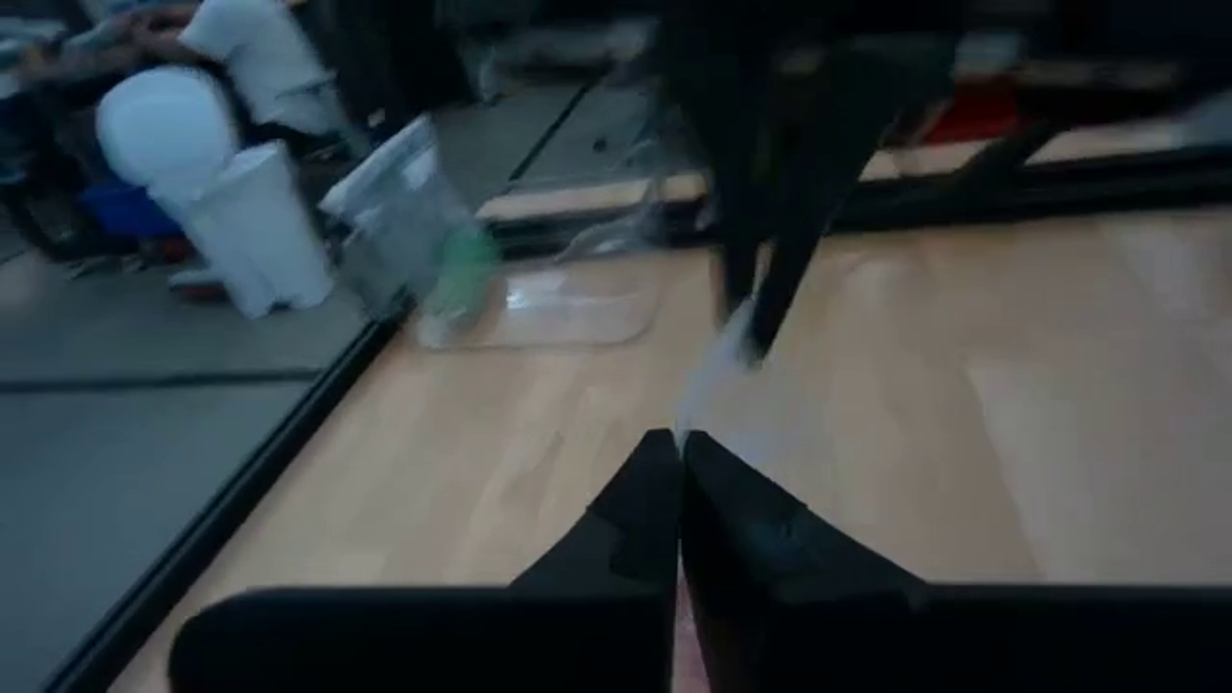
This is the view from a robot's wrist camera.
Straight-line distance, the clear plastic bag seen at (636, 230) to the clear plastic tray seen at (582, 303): 111 mm.
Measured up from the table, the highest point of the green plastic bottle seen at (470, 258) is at 51 mm.
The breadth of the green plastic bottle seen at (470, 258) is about 47 mm.
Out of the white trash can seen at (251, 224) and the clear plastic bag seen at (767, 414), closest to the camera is the clear plastic bag.
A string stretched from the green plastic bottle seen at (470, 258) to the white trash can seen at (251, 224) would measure 2054 mm.
